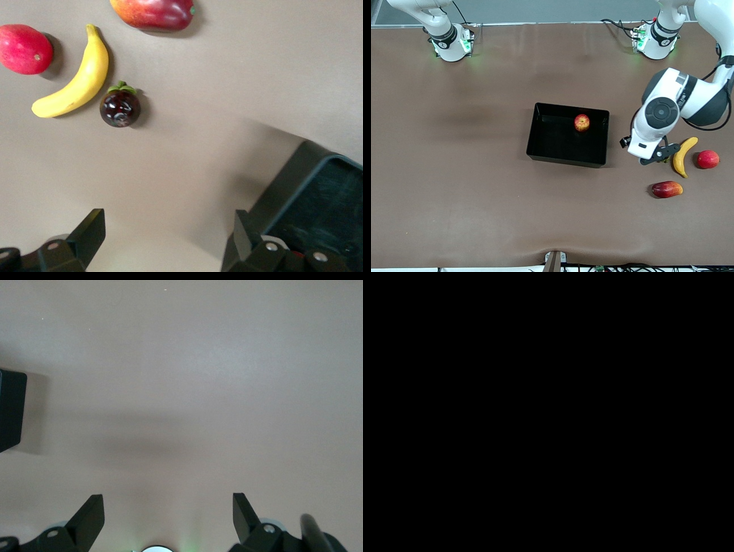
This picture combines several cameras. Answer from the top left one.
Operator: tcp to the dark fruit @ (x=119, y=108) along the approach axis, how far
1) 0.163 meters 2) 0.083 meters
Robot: 1
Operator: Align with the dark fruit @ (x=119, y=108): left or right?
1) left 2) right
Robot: 1
